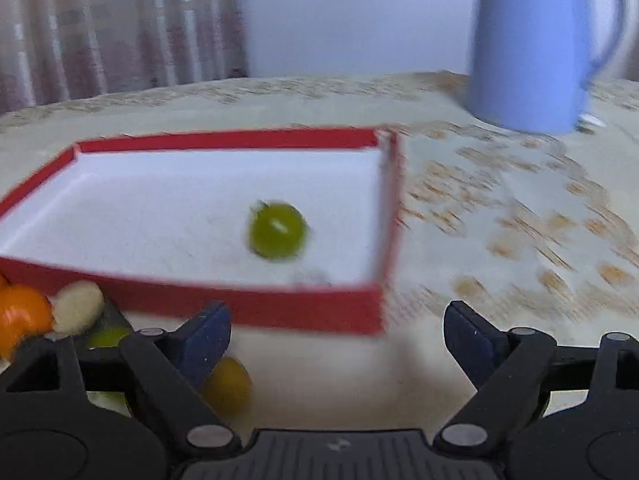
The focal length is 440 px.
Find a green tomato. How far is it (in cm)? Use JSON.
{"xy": [278, 228], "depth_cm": 25.1}
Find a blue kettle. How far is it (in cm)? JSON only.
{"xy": [533, 68], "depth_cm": 41.5}
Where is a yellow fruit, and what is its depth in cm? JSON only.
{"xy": [227, 390], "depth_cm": 16.3}
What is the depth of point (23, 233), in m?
0.303
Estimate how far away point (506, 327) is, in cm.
20.8
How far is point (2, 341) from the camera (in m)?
0.169
